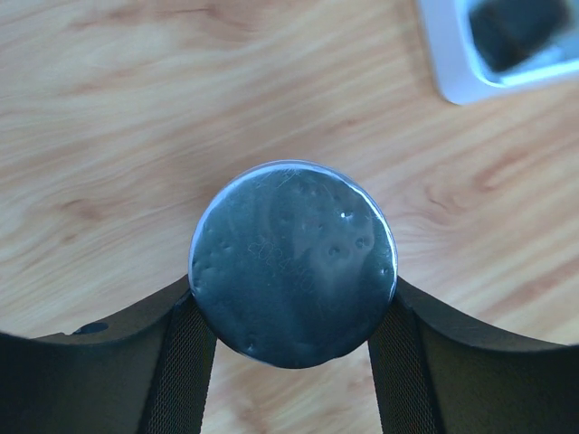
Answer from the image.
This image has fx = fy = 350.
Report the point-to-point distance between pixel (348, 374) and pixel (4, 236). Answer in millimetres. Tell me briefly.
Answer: Approximately 246 mm.
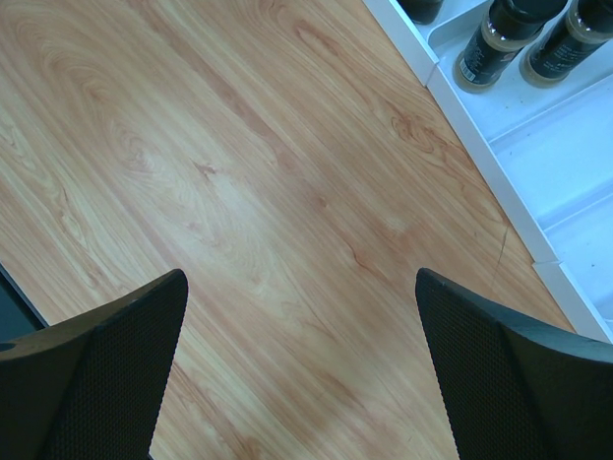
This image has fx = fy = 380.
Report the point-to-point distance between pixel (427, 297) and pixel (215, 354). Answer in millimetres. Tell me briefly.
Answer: Approximately 245 mm.
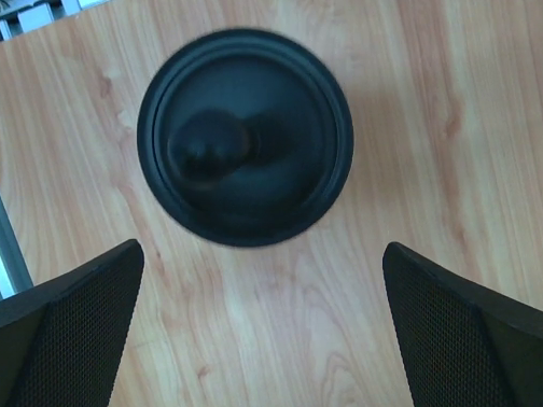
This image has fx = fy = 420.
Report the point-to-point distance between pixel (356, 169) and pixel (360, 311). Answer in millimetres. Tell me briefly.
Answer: Approximately 79 mm.
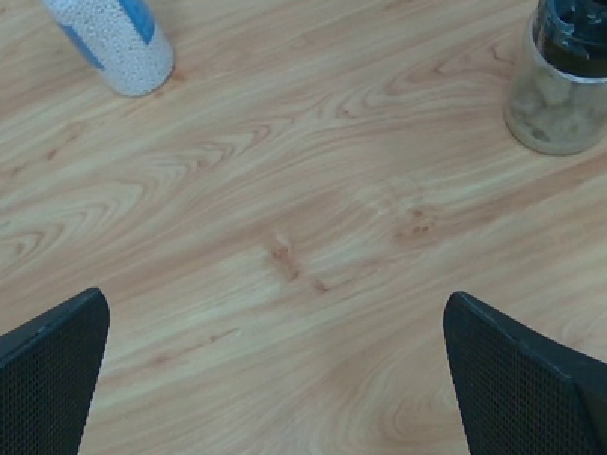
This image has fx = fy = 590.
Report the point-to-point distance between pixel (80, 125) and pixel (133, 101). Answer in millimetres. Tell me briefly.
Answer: Approximately 46 mm.
